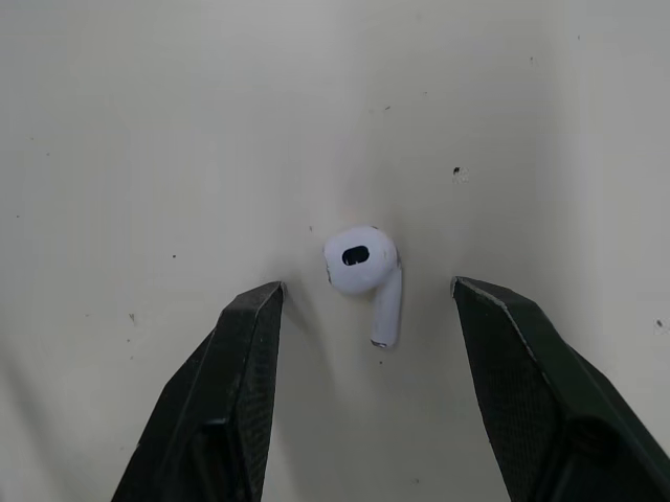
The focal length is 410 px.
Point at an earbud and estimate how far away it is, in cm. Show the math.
Position in the image: (361, 255)
Edge pixels: (352, 228), (387, 346)
Size in pixels = √((387 − 352)² + (346 − 228)²) = 123 px
Actual size ≈ 3.1 cm
Distance from the camera = focal length × actual size ÷ size in pixels = 410 × 3.1 ÷ 123 = 10.3 cm
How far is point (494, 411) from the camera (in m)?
0.079
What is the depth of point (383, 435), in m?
0.109
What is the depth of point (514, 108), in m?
0.096
